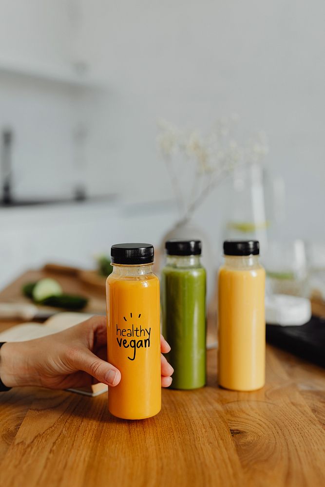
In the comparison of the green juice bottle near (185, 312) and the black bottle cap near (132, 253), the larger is the green juice bottle.
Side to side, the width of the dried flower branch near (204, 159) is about 161 mm.
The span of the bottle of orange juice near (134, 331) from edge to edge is 50 mm.
